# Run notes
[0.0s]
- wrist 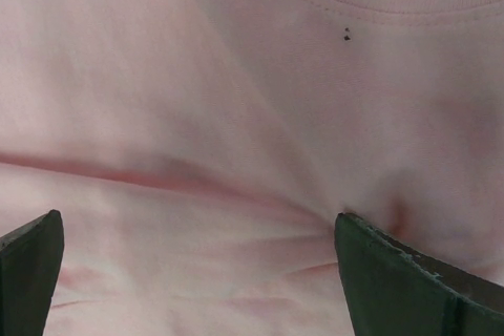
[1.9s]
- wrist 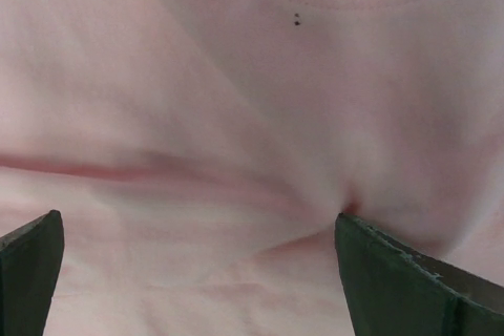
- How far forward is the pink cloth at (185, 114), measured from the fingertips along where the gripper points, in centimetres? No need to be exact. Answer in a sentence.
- The approach depth from the fingertips to the pink cloth at (185, 114) is about 4 cm.
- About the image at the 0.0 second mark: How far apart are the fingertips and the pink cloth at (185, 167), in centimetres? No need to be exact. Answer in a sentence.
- The gap from the gripper tips to the pink cloth at (185, 167) is around 3 cm.
